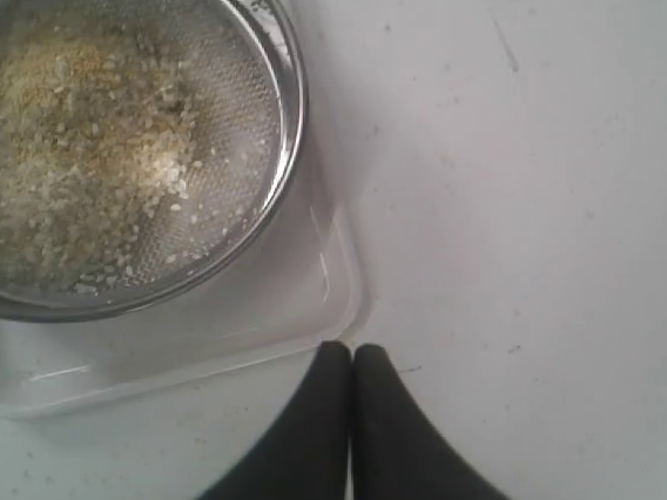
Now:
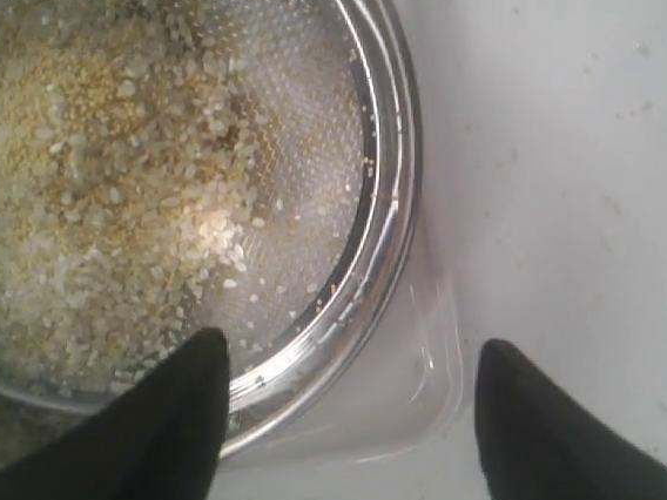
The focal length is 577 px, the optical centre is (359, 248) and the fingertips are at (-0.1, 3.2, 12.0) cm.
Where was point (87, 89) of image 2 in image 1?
[83, 61]
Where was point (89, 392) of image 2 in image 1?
[56, 292]
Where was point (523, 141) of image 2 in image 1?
[382, 120]
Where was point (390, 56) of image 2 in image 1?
[289, 61]
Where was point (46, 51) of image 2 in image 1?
[56, 42]
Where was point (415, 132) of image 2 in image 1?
[303, 99]
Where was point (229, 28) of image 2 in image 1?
[179, 45]
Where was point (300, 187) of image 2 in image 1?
[228, 142]
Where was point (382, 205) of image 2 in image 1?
[287, 154]
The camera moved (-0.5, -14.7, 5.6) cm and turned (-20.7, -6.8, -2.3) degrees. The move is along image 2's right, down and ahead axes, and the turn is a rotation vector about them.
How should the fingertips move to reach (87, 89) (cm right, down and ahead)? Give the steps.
Match in image 1: (83, 61)
Lens distortion: small
Corrected for the turn = (83, 61) rotated by (20.7, 6.8, 2.3) degrees = (128, -207)
Parallax in y = -207 - 89 = -296 px
Pixels from centre = -207 - 248 = -455 px
Depth = (focal length * move down - pixels from centre * move ahead) / parallax = (577 * (-14.7) - (-455) * 5.6) / (-296) = (-8481.9 - (-2548)) / (-296) = -5933.9 / (-296) = 20.0 cm
Right of the camera ≈ -9.3 cm
Down from the camera ≈ -5.4 cm
From the fingertips = (right, down, depth) - fingertips = (-9.3, -5.4, 20.0) - (-0.1, 3.2, 12.0) = (-9.2, -8.6, 8.0) cm
Between the fingers? no
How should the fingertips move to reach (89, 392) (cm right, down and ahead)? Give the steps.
Match in image 1: (56, 292)
Lens distortion: small
Corrected for the turn = (56, 292) rotated by (20.7, 6.8, 2.3) degrees = (131, 71)
Parallax in y = 71 - 392 = -321 px
Pixels from centre = 71 - 248 = -177 px
Depth = (focal length * move down - pixels from centre * move ahead) / parallax = (577 * (-14.7) - (-177) * 5.6) / (-321) = (-8481.9 - (-991.2)) / (-321) = -7490.7 / (-321) = 23.3 cm
Right of the camera ≈ -10.7 cm
Down from the camera ≈ 5.8 cm
From the fingertips = (right, down, depth) - fingertips = (-10.7, 5.8, 23.3) - (-0.1, 3.2, 12.0) = (-10.6, 2.6, 11.3) cm
Between the fingers? no
